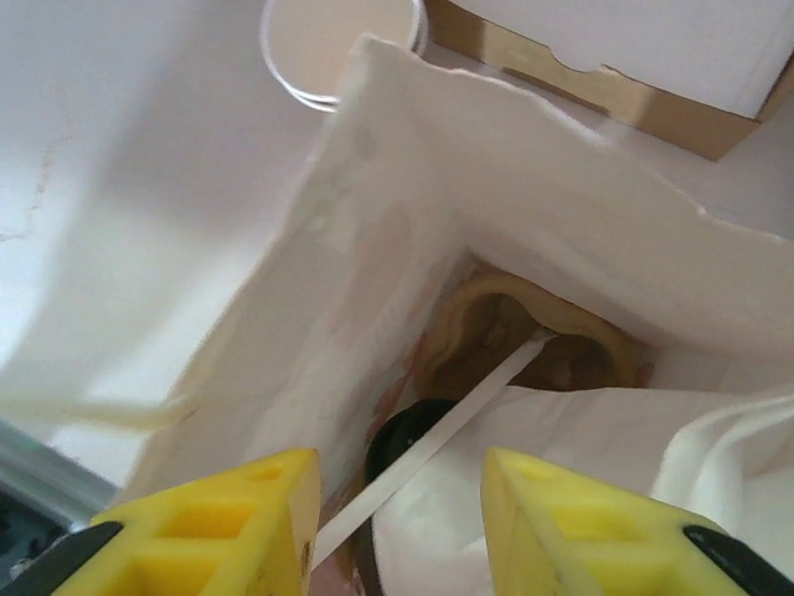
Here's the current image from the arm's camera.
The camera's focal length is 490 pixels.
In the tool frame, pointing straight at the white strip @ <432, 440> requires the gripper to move down.
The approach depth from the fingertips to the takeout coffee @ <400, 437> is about 10.2 centimetres.
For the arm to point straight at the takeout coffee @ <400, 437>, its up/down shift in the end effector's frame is 8.6 centimetres down.
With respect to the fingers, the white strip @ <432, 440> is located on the right.
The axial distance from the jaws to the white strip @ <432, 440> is 9.4 centimetres.
